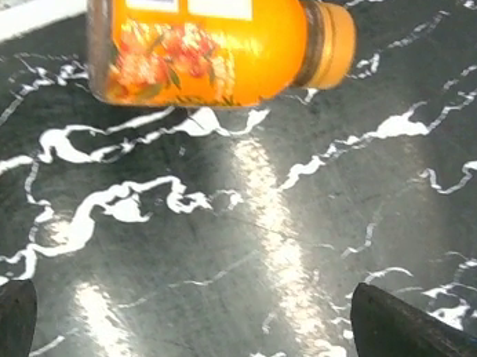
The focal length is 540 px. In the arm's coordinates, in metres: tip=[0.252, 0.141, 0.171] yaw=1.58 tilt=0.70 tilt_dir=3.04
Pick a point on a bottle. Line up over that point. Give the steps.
Bottle: at (184, 31)
Spot straight below the gripper: (168, 214)
Error right in the image ≈ 0.003 m
Error up in the image ≈ 0.084 m
Image right, in the arm's axes = (cos(yaw), sin(yaw)) = (cos(1.58), sin(1.58)) = (-0.009, 1.000)
Image up, in the arm's axes = (-sin(yaw), cos(yaw)) = (-1.000, -0.009)
Move = error right × image right + error up × image up = 0.003 × (-0.009, 1.000) + 0.084 × (-1.000, -0.009) = (-0.084, 0.002) m
New position = tip + move = (0.252, 0.141) + (-0.084, 0.002) = (0.168, 0.143) m
Length of the move = √((-0.084)² + 0.002²) = 0.084 m
Lined up before moving (within 0.02 m)? 0.084 ≥ 0.02, so no
